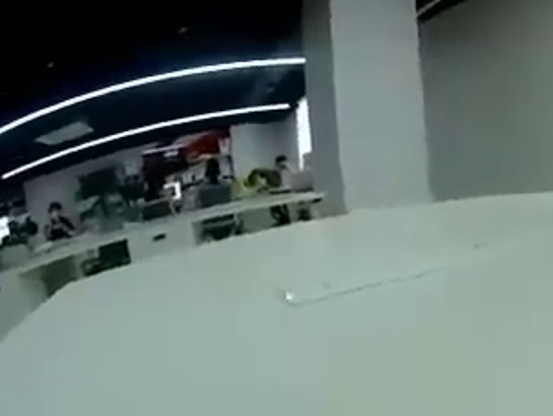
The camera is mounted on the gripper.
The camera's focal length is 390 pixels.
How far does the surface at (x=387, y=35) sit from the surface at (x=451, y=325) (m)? 3.00
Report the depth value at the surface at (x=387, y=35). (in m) 2.76
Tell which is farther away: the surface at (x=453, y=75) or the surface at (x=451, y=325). surface at (x=453, y=75)
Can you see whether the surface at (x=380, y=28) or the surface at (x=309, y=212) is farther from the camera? surface at (x=309, y=212)
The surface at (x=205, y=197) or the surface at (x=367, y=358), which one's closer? surface at (x=367, y=358)
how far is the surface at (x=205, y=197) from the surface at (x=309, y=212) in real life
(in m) 1.22
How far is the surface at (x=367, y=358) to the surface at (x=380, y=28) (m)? 3.04
